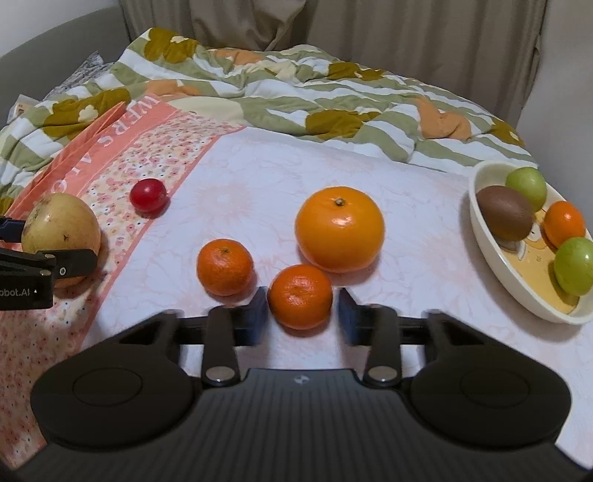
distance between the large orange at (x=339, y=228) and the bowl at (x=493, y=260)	12.7 cm
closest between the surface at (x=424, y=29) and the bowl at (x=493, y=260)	the bowl at (x=493, y=260)
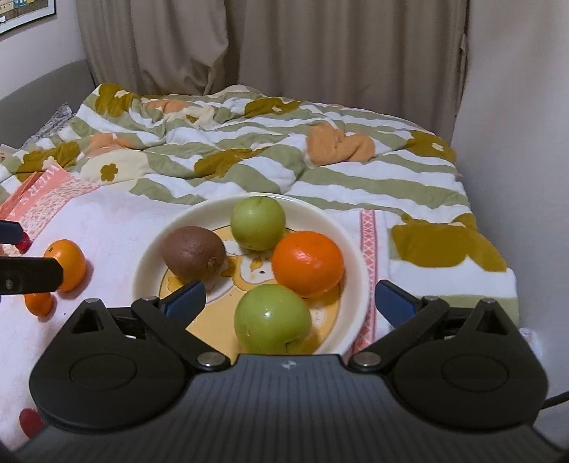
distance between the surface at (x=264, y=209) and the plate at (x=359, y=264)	9.6 cm
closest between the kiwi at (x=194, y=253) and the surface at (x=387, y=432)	the surface at (x=387, y=432)
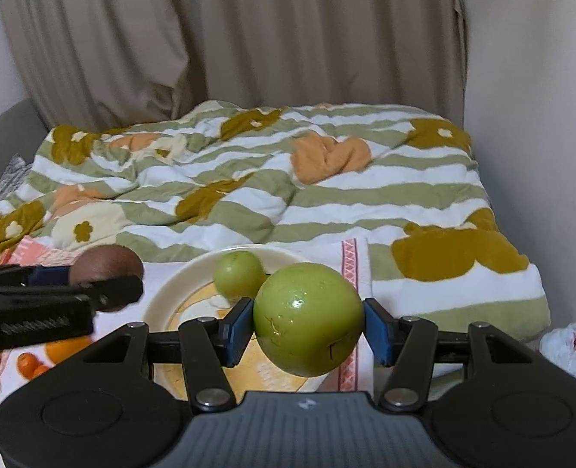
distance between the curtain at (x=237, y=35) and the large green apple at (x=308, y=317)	135.5 cm
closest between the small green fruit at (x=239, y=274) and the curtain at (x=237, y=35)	the small green fruit
